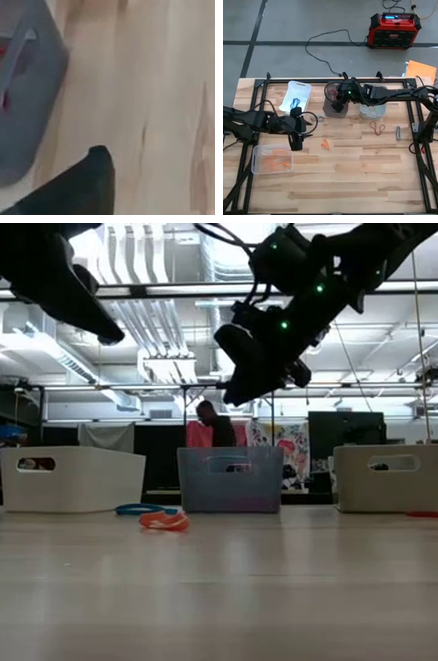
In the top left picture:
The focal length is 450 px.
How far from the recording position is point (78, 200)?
79 millimetres

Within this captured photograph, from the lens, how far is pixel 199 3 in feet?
1.142

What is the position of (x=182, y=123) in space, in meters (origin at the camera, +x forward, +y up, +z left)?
(0.307, -0.011, -0.052)

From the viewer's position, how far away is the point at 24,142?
1.021ft

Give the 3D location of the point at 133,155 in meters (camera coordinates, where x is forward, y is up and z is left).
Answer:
(0.308, -0.032, -0.018)

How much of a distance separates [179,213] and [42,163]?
103mm

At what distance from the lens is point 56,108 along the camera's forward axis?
0.344 m

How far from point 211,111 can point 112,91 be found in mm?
75

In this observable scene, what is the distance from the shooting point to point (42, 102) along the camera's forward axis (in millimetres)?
329

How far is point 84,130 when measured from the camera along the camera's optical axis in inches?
12.89

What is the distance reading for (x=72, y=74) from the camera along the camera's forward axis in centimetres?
35.3

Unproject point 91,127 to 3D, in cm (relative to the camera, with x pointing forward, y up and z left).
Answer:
(32.7, -1.4, 1.0)

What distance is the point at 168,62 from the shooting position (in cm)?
33.2

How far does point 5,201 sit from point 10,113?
69mm

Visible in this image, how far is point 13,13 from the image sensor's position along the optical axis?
358 mm

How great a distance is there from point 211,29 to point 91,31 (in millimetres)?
97
